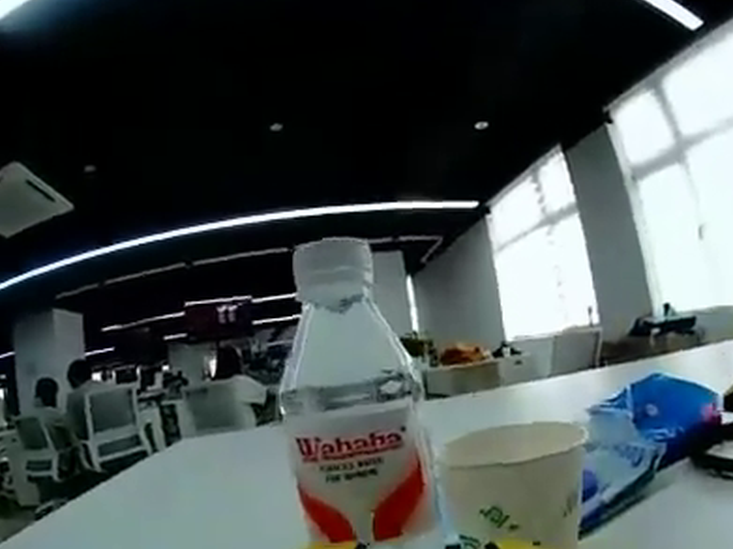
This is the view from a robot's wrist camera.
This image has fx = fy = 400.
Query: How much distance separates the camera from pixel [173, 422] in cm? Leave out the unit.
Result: 299
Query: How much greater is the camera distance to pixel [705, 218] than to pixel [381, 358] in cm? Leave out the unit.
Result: 178
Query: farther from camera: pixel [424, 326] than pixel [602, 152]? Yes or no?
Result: Yes
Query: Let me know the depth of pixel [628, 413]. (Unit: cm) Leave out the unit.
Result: 29
